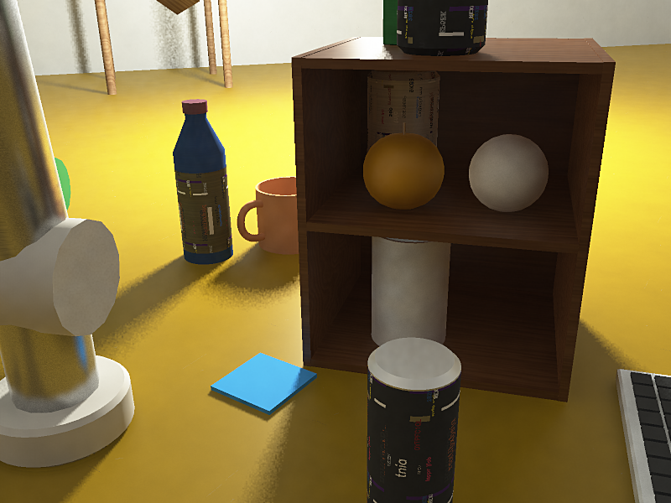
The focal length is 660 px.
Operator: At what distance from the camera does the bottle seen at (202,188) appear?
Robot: It's 80.3 centimeters away.
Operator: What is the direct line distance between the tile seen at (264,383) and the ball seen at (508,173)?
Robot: Around 27.6 centimeters, point to point.
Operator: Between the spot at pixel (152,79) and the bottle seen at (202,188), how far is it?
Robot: Close to 184.0 centimeters.
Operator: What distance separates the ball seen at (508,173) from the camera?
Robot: The depth is 53.8 centimeters.
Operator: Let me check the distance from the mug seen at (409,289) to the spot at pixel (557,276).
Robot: approx 19.2 centimeters
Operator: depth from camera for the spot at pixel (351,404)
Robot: It's 55.9 centimeters away.
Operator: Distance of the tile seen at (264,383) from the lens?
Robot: 58.3 centimeters from the camera.
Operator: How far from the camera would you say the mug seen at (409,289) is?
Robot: Maybe 59.3 centimeters.
